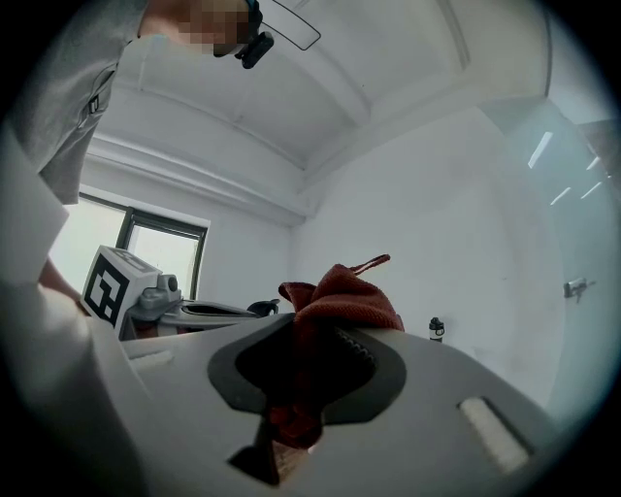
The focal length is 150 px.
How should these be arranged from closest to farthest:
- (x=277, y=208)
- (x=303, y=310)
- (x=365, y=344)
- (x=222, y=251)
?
(x=365, y=344)
(x=303, y=310)
(x=222, y=251)
(x=277, y=208)

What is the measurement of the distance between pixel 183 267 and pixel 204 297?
48.5 centimetres

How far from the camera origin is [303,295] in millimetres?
113

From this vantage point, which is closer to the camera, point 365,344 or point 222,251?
point 365,344

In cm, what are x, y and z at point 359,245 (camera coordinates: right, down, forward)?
(42.1, 0.7, 122.3)

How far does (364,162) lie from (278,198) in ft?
3.111

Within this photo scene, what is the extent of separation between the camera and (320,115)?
5.103 feet

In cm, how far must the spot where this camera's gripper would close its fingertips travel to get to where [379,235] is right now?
114.2

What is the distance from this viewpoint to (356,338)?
0.224 feet

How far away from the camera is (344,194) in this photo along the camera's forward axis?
1.457 meters

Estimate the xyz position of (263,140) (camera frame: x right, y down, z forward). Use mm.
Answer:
(-680, -1501, 1795)

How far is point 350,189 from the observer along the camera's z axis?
140.6 centimetres

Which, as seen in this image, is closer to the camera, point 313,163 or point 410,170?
point 410,170

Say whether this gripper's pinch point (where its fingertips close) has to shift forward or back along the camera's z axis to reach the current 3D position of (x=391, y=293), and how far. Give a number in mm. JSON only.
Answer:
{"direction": "forward", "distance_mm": 828}

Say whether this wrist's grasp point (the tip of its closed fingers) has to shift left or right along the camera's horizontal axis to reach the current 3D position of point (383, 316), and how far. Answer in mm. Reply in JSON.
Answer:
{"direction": "right", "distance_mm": 52}

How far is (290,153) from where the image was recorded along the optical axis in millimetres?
2123

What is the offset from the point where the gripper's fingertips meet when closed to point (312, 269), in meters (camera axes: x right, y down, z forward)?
(0.032, 0.222, 1.478)

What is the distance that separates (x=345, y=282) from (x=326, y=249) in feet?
4.596

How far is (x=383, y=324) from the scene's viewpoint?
7.7 centimetres

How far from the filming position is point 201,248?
1406mm

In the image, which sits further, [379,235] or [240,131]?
[240,131]

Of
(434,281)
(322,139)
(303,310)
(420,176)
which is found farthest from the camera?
(322,139)

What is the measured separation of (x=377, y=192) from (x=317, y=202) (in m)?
0.785

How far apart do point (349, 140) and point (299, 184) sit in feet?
3.151

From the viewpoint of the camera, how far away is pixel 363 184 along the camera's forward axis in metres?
1.297

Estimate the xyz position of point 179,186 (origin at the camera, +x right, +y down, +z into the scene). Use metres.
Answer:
(-1.241, -0.546, 1.061)

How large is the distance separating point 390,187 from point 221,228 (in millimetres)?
1667
